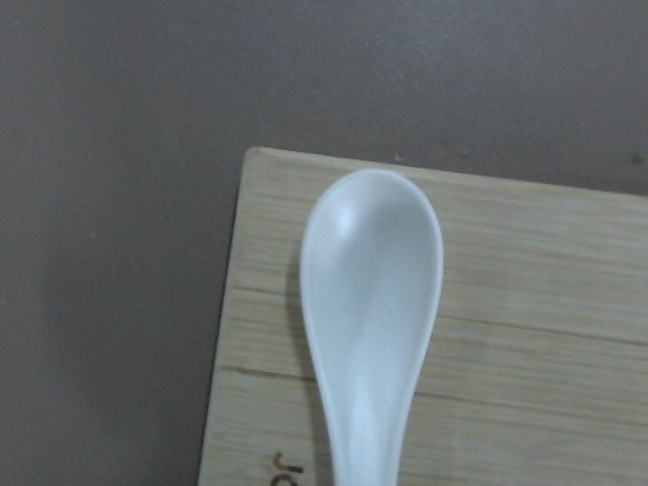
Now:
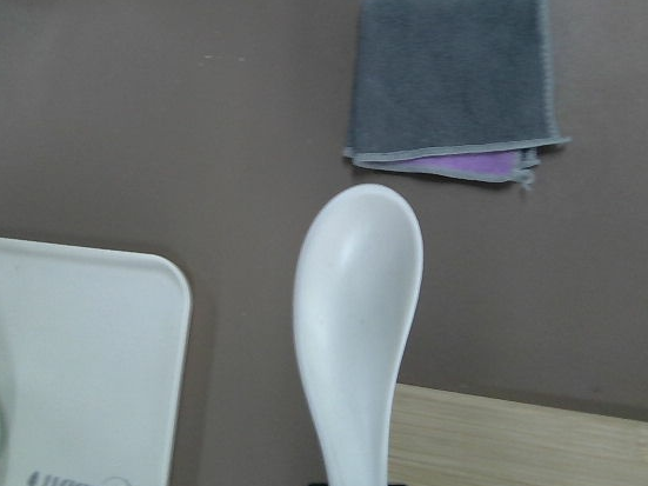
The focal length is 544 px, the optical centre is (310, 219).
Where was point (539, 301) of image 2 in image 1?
[549, 0]
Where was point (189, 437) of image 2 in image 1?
out of view
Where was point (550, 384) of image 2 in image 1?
[562, 150]
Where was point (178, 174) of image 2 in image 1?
out of view
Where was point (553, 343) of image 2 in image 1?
[570, 75]
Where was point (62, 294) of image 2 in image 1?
out of view
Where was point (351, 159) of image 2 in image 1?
out of view
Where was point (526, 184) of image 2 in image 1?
out of view
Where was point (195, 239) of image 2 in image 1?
out of view
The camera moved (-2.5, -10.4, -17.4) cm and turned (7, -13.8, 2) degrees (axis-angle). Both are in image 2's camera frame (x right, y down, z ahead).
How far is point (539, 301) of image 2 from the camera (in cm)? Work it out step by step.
In image 1: (549, 0)
Lens distortion: small
Without the rotation = (549, 0) rotated by (-7, 13.8, -2) degrees = (703, 37)
Parallax in y = 37 - 301 = -264 px
Pixels from centre = 37 - 219 = -182 px
Depth = (focal length × move down - pixels from centre × move ahead) / parallax = (544 × (-10.4) - (-182) × (-17.4)) / (-264) = (-5657.6 - 3166.8) / (-264) = -8824.4 / (-264) = 33.4 cm
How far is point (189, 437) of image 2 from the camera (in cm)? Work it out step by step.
In image 1: out of view, so can't triangulate
Depth by eye ≈ 37.4 cm
